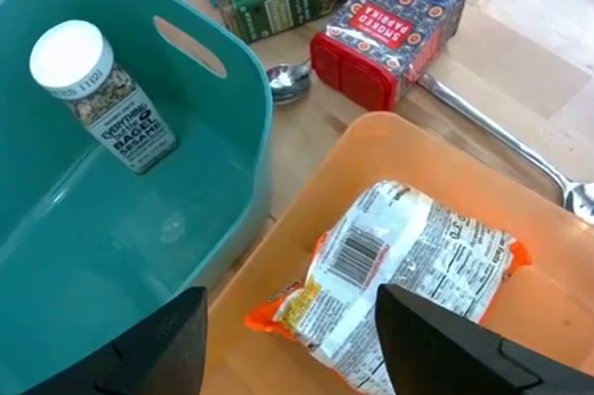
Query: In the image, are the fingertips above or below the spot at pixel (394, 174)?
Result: In the image, the fingertips are below the spot at pixel (394, 174).
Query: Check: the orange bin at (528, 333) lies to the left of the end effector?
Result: No
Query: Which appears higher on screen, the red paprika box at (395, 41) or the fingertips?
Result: The red paprika box at (395, 41) is higher in the image.
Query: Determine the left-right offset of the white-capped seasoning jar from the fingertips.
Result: To be in line with the white-capped seasoning jar, the fingertips should slide 4.1 inches left.
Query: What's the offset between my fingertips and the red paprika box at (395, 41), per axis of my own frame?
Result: The fingertips will meet the red paprika box after a gripper-frame move of 3.0 inches right, 3.0 inches up and 8.0 inches forward.
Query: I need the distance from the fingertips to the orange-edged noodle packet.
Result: Distance from the fingertips to the orange-edged noodle packet: 5.5 inches.
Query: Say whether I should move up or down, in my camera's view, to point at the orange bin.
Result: To be aimed dead at the orange bin, I should move in my camera view down.
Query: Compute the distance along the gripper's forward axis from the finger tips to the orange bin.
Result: Measured along the approach axis, the fingertips are short of the orange bin by 4.8 inches.
